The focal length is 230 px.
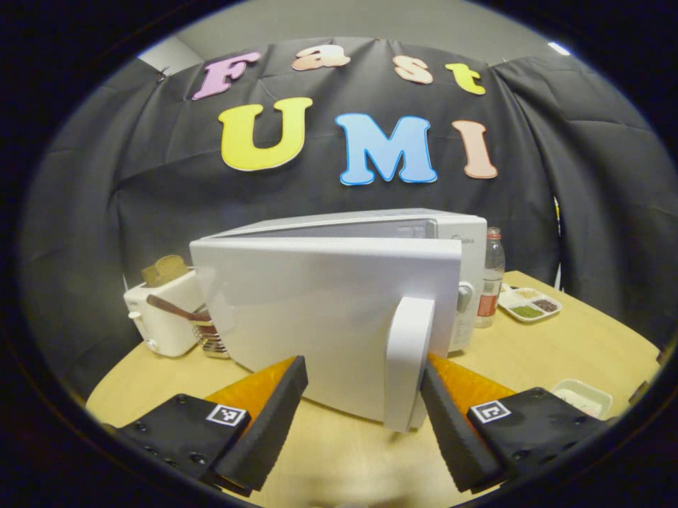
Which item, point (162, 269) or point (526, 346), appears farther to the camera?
point (162, 269)

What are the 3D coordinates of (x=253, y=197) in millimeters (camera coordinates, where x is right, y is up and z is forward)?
(-289, 214, 705)

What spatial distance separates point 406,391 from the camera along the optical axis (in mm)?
122

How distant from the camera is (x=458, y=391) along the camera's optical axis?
0.269 feet

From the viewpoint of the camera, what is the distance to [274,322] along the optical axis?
219mm

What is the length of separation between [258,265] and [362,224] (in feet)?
0.510

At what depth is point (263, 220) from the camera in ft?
2.377

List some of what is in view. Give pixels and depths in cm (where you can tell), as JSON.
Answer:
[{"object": "counter", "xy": [562, 353]}, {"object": "microwave oven", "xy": [357, 296], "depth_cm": 15.7}, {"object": "pale dish", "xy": [580, 396]}, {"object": "upright door handle", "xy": [407, 370], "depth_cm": 11.5}]

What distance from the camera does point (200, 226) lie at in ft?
2.221

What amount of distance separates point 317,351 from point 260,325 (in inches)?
3.13

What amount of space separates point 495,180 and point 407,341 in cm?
102.0

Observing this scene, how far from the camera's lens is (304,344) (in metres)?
0.207

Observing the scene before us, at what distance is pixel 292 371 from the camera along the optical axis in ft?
0.389

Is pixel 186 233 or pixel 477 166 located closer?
pixel 186 233

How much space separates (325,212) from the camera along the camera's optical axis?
75.4 cm

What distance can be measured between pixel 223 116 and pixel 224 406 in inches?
38.85

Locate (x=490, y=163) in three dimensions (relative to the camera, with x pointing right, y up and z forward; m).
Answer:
(0.666, 0.469, 0.765)

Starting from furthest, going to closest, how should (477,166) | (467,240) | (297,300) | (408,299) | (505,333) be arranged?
(477,166) → (505,333) → (467,240) → (297,300) → (408,299)
